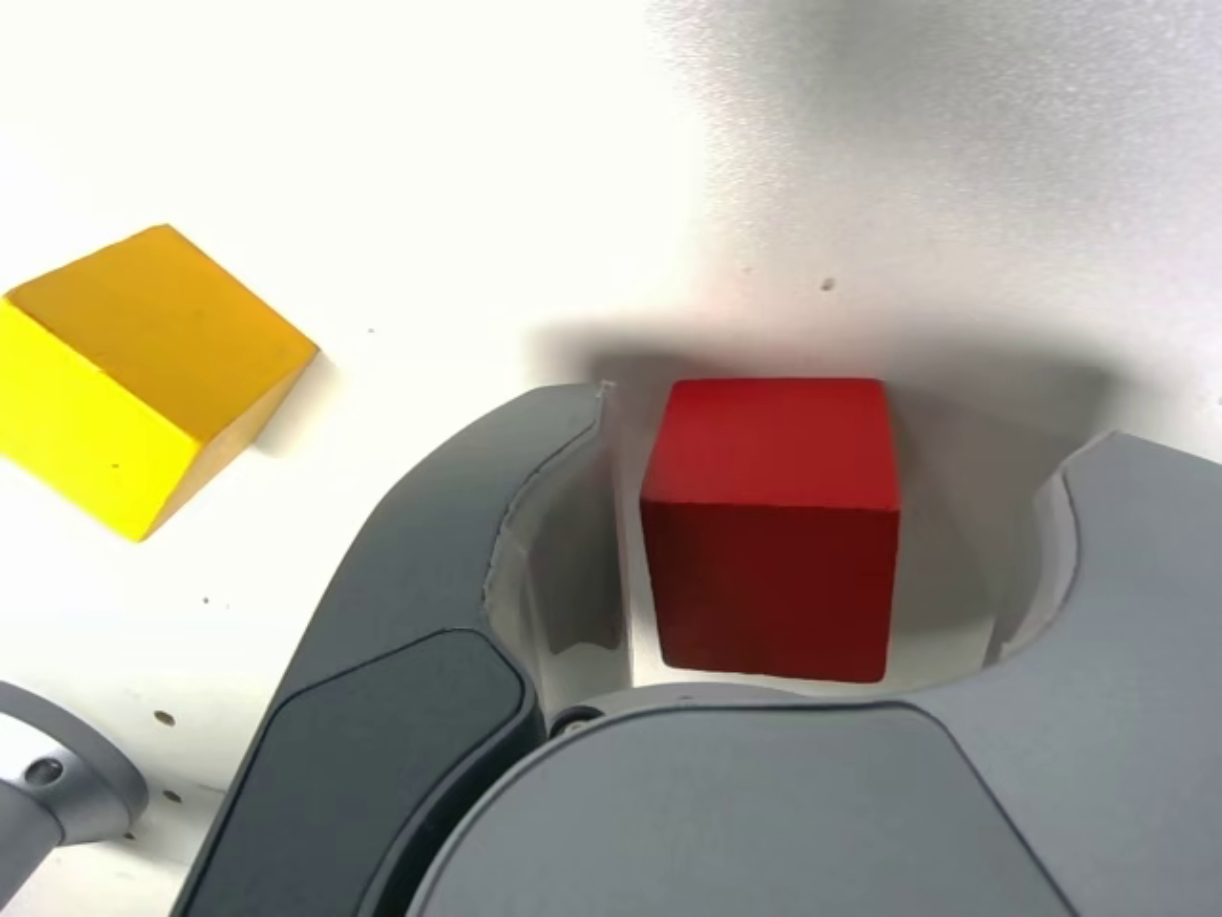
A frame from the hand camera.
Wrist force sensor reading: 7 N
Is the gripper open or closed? The gripper is open.
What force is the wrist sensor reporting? 7 N
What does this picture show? A grey gripper has its jaws on either side of a red block on a pale surface, with a yellow block off to the left.
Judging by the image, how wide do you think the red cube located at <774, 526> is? 3.9 centimetres
